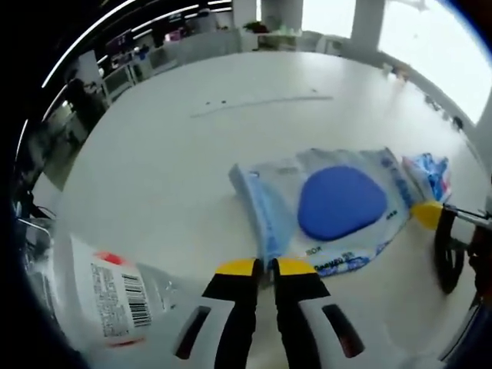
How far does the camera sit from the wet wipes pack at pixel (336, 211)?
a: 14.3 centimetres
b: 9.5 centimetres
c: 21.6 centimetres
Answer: a
